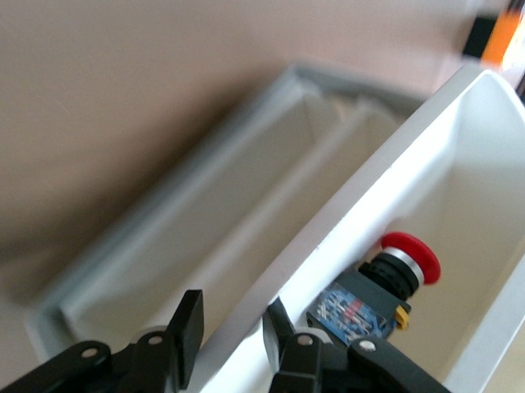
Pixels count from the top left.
whats the distance gripper tips -> the red-capped button
(in cm) Round it.
=> 10 cm
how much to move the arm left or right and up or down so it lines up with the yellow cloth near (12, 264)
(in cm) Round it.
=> Not found
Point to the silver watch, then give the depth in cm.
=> Not in frame
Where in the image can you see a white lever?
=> White lever not found
